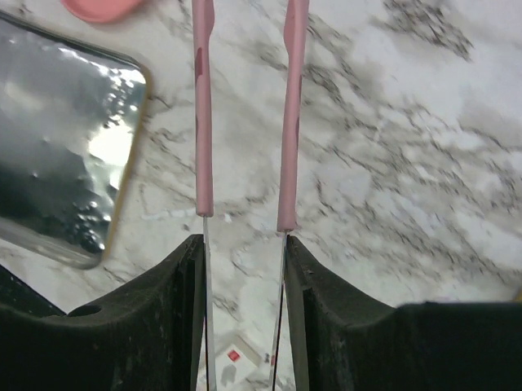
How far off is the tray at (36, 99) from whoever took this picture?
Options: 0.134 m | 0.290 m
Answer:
0.290 m
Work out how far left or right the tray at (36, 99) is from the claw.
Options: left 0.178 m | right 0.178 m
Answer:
left 0.178 m
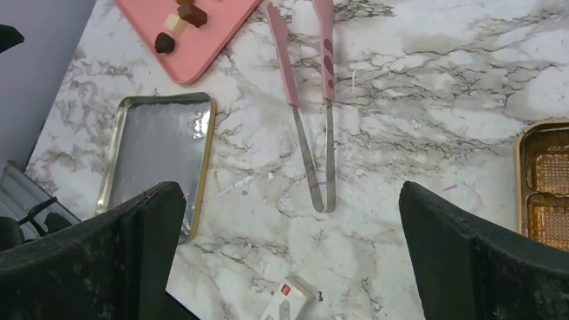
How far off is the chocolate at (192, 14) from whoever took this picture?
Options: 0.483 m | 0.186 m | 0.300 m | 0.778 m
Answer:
0.483 m
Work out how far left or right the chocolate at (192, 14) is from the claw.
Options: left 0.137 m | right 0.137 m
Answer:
left 0.137 m
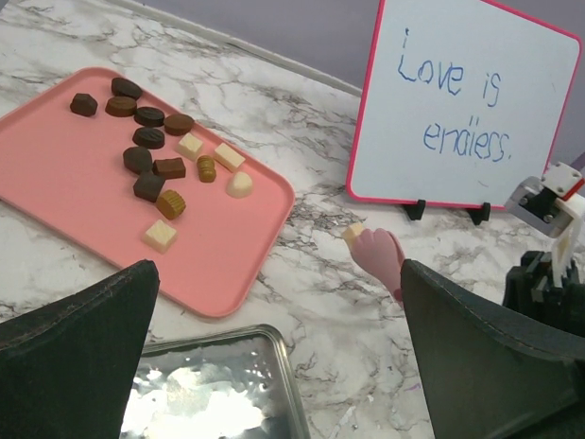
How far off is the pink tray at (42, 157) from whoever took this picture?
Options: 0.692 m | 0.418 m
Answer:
0.418 m
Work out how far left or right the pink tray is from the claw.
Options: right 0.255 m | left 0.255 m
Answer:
left 0.255 m
